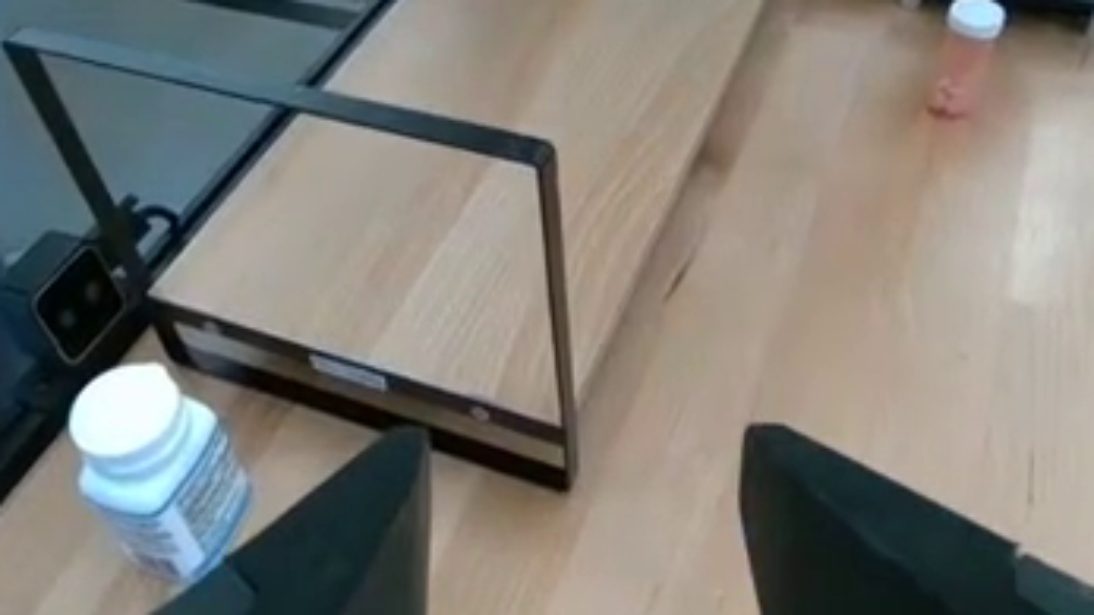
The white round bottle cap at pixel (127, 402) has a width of 0.039 meters.
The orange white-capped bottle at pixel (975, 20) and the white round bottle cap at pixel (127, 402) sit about 0.442 meters from each other.
